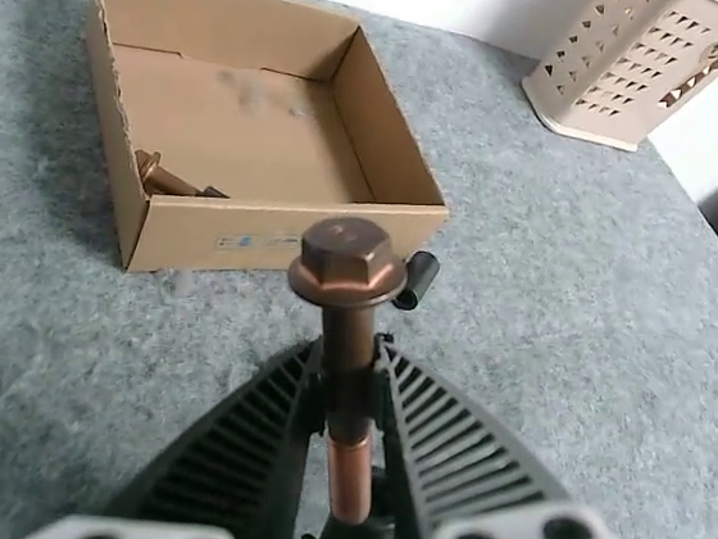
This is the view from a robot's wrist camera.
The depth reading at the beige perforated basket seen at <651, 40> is 19 in.
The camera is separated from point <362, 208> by 11 in.
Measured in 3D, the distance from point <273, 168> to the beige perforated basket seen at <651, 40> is 15 in.
